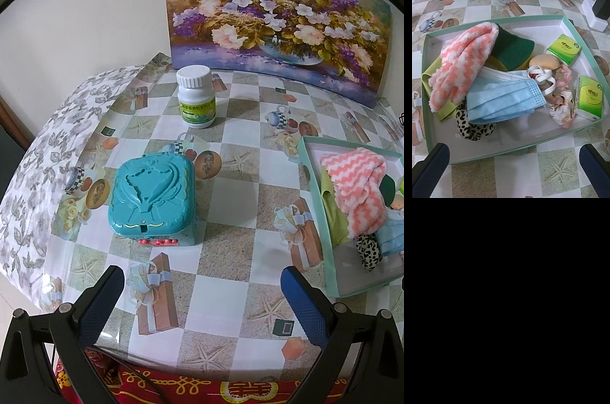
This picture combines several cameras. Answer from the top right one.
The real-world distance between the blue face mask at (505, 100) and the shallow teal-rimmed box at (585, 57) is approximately 7.8 in.
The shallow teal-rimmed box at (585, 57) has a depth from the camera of 10.7 in.
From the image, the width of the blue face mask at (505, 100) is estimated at 3.2 in.
